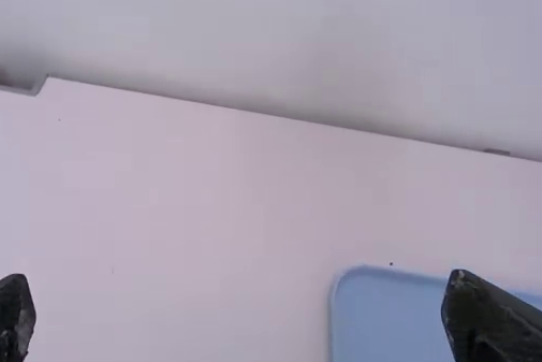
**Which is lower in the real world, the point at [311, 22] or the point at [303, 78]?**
the point at [303, 78]

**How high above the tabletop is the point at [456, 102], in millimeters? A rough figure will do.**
54 millimetres

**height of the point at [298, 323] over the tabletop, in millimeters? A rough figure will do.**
0 millimetres

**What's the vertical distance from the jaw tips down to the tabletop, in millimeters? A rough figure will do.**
252 millimetres

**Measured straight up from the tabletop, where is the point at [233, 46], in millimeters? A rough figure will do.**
72 millimetres

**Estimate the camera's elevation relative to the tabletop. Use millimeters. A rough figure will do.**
347 millimetres

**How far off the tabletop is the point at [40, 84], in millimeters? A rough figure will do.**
0 millimetres

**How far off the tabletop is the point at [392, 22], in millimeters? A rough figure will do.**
135 millimetres

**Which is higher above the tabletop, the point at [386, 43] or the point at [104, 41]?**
the point at [386, 43]

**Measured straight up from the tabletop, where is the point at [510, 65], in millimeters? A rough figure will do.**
114 millimetres

